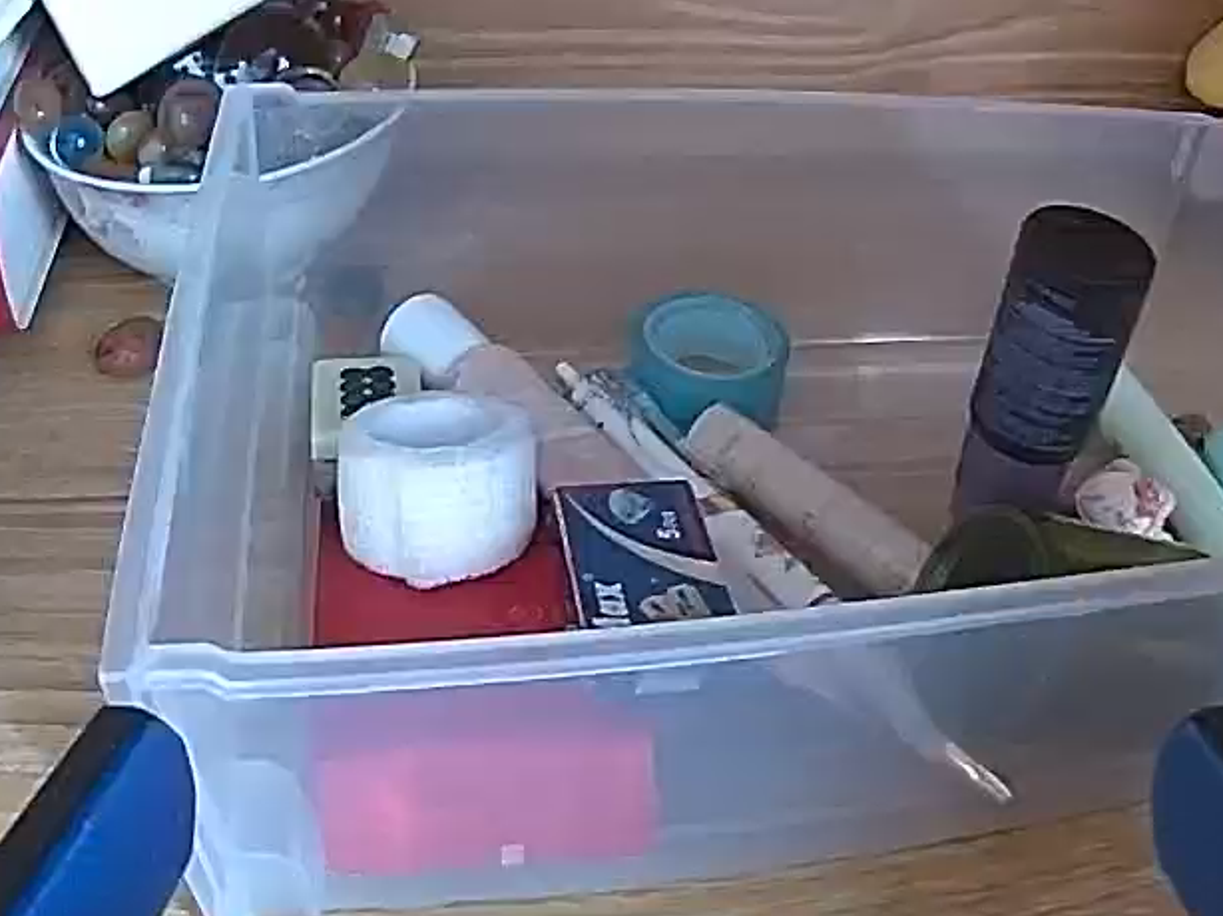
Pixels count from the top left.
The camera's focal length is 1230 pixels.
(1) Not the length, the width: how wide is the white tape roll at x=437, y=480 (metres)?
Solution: Around 0.04m.
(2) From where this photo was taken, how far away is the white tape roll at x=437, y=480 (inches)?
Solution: Around 8in.
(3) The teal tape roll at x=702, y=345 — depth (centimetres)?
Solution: Around 30cm.
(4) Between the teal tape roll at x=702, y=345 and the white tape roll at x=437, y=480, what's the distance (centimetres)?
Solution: Around 10cm.
